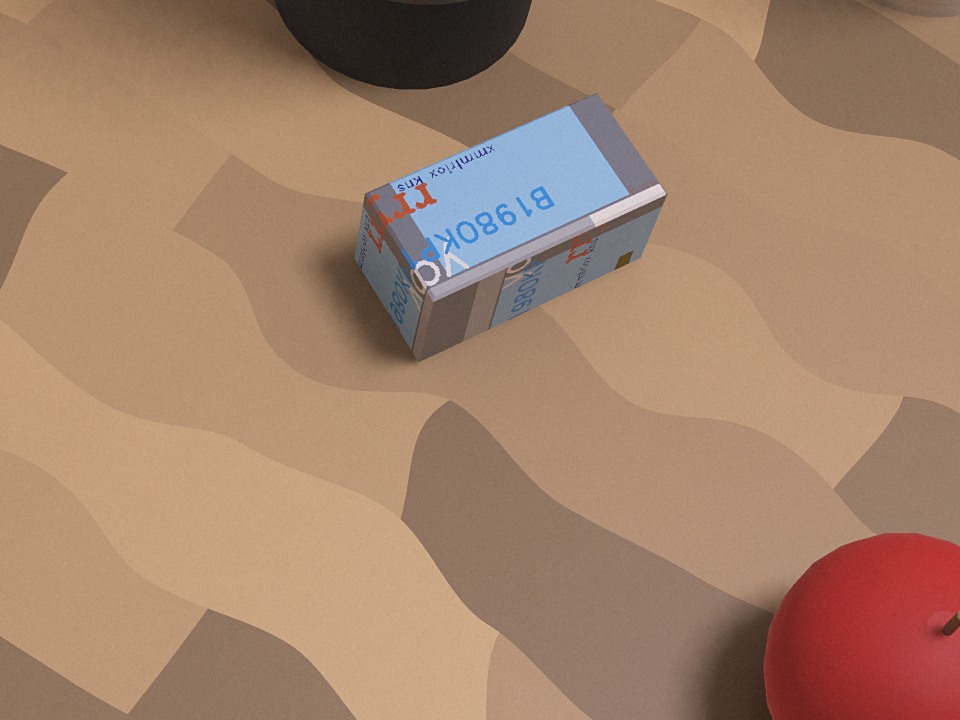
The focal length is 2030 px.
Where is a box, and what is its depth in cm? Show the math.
Pixel: (507, 225)
Edges: (372, 287), (642, 159)
Size in the image = sqrt((642 - 372)^2 + (287 - 159)^2) = 299 px
True size: about 7.8 cm
Depth = focal length * true size / size in the image = 2030 * 7.8 / 299 = 53.0 cm
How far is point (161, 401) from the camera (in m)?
0.518
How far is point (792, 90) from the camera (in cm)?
58.9
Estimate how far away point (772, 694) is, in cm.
47.4
